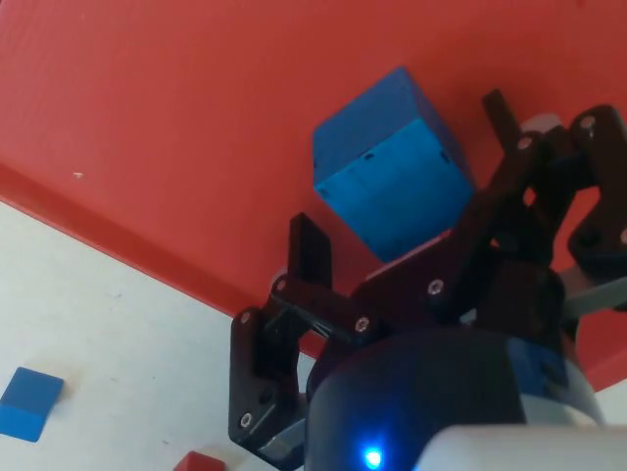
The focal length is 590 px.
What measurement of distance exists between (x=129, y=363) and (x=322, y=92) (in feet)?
0.702

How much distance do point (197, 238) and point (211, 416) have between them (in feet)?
0.500

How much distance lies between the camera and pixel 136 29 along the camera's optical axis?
0.243 meters

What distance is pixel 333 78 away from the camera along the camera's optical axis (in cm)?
25.5

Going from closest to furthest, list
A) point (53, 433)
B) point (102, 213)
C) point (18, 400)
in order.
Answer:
point (102, 213)
point (18, 400)
point (53, 433)

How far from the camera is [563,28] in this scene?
0.242 metres

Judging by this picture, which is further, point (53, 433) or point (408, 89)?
point (53, 433)

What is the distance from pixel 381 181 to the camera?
0.226m

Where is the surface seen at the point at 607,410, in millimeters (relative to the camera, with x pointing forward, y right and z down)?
(399, 194, 109)

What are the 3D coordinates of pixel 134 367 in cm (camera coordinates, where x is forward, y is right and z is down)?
(37.3, -11.3, 7.5)

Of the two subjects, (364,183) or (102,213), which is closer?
(364,183)

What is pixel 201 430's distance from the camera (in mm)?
413

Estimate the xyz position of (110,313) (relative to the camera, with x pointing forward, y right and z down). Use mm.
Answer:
(345, -118, 39)

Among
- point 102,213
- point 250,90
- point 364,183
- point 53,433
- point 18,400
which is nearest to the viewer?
point 364,183

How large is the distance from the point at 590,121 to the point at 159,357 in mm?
278

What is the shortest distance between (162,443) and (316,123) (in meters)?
0.270

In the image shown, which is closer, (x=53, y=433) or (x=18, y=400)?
(x=18, y=400)

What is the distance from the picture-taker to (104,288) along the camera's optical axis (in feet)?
1.092

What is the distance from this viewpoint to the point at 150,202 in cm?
29.5

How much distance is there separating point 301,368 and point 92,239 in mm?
152

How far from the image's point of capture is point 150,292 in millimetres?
334

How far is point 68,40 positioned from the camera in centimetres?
24.6

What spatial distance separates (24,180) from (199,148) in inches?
3.36
